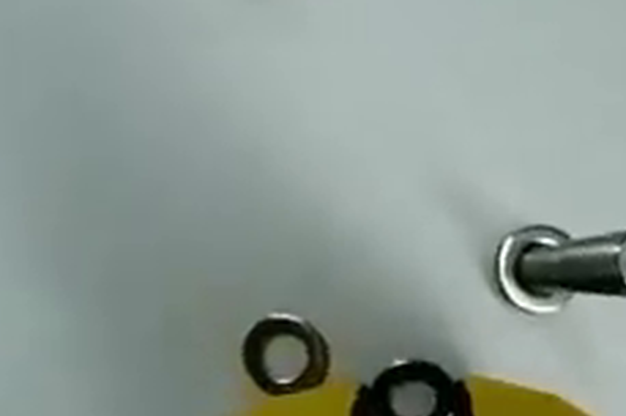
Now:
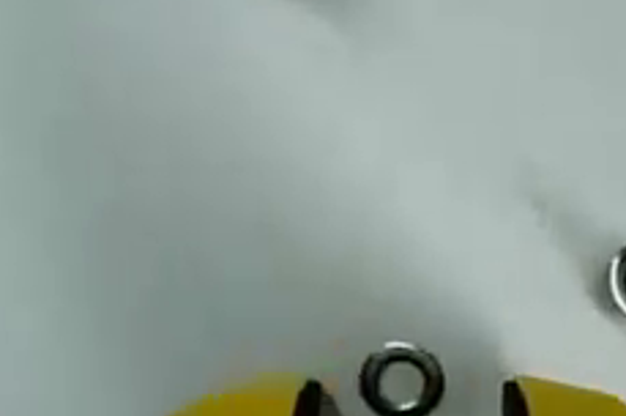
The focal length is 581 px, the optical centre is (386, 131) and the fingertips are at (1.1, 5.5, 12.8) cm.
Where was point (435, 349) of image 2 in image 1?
[322, 326]
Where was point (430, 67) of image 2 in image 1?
[329, 28]
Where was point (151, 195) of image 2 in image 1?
[51, 159]
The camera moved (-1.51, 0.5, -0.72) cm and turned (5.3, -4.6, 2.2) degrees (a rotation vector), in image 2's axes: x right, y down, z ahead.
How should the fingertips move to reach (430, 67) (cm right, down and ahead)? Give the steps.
Same point in image 1: (329, 28)
Lens distortion: small
Corrected for the turn = (329, 28) rotated by (-5.3, 4.6, -2.2) degrees = (373, 84)
Shift in x = 373 - 430 = -57 px
Pixels from centre = 373 - 386 = -13 px
Depth = (focal length × move right - pixels from centre × move ahead) / shift = (581 × (-1.51) - (-13) × (-0.72)) / (-57) = (-877.31 - 9.36) / (-57) = -886.67 / (-57) = 15.6 cm
Right of the camera = (x - centre x) × depth / focal length = (430 - 386) × 15.6 / 581 = 1.2 cm
Down from the camera = (y - centre y) × depth / focal length = (67 - 131) × 15.6 / 581 = -1.7 cm
Offset = (right, down, depth) - fingertips = (1.2, -1.7, 15.6) - (1.1, 5.5, 12.8) = (0.1, -7.2, 2.8) cm
Between the fingers? no
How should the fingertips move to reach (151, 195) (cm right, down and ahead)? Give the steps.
Same point in image 1: (51, 159)
Lens distortion: too large to triangulate
Depth ≈ 14.7 cm
Right of the camera ≈ -6.3 cm
Down from the camera ≈ 1.7 cm
Offset = (right, down, depth) - fingertips = (-6.3, 1.7, 14.7) - (1.1, 5.5, 12.8) = (-7.4, -3.8, 1.9) cm
Between the fingers? no
